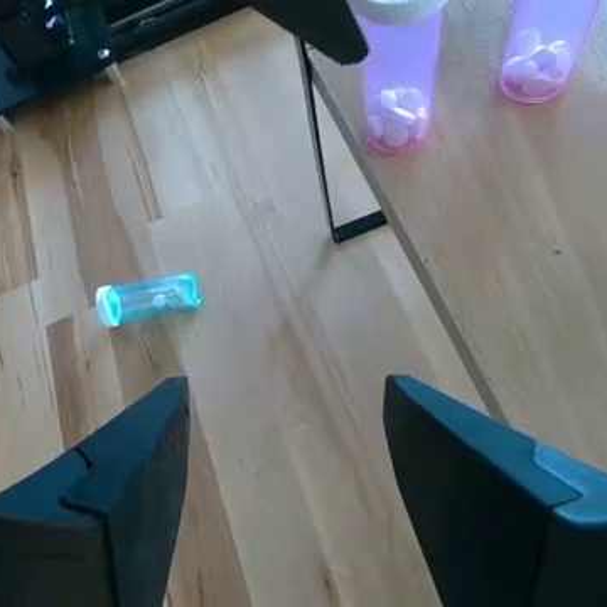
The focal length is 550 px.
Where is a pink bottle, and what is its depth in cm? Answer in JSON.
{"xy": [548, 27], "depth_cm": 17.8}
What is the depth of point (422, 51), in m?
0.171
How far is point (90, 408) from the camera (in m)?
0.339
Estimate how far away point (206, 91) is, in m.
0.426
